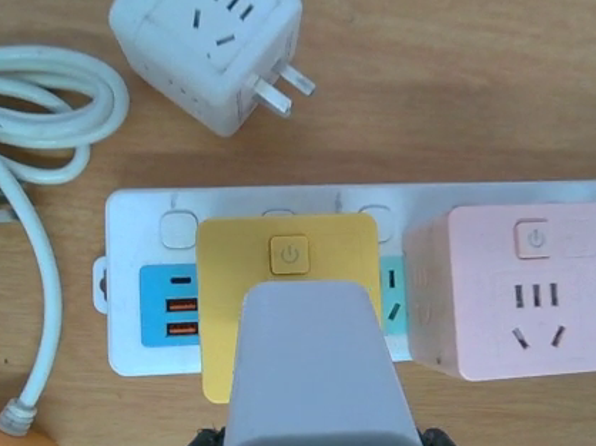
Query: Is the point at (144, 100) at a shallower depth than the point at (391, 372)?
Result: no
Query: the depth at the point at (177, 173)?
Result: 0.270 metres or so.
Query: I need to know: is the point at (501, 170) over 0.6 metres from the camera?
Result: no
